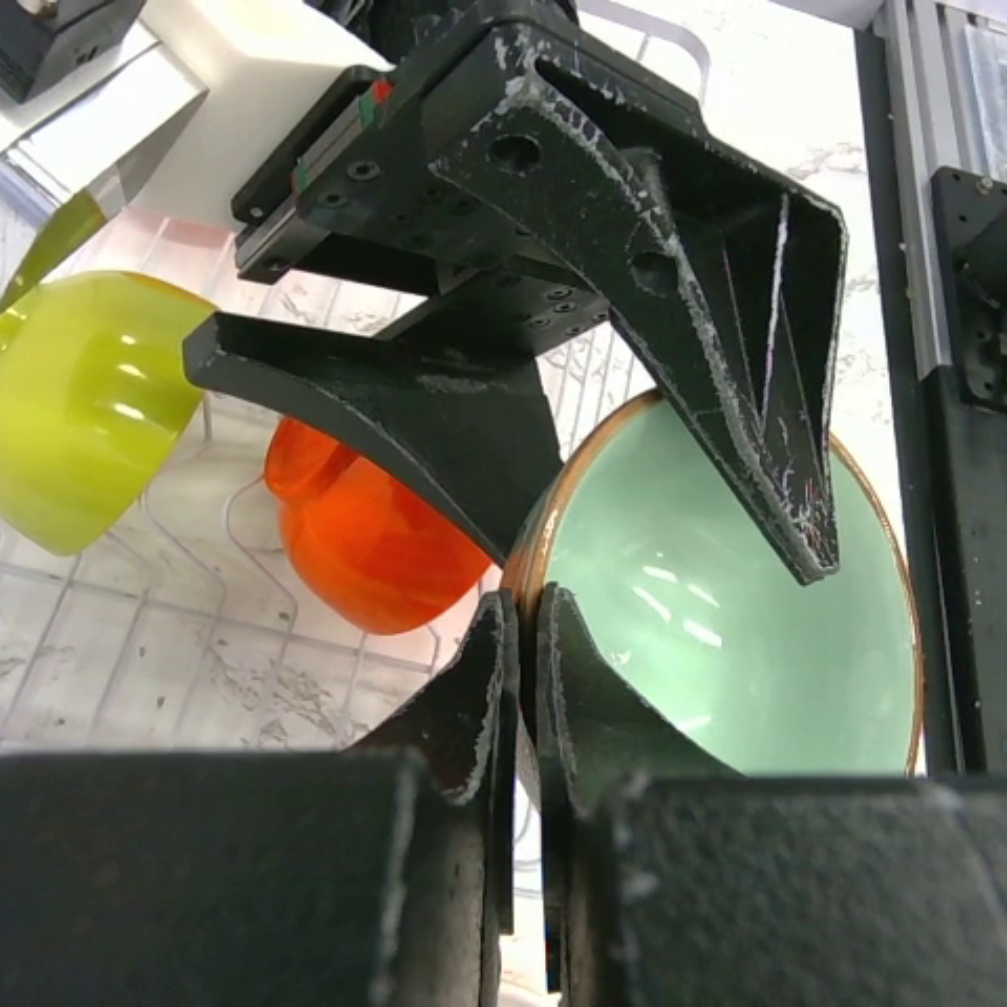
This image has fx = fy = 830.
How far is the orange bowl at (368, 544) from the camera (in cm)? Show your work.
True span ≈ 8.3 cm
Edge pixels: (264, 467), (447, 607)
Span in the image = √((447 − 264)² + (607 − 467)²) = 230 px
Depth = focal length × true span ÷ span in the image = 830 × 8.3 ÷ 230 = 30.0 cm
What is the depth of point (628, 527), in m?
0.186
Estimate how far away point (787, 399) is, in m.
0.178
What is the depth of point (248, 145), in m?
0.147
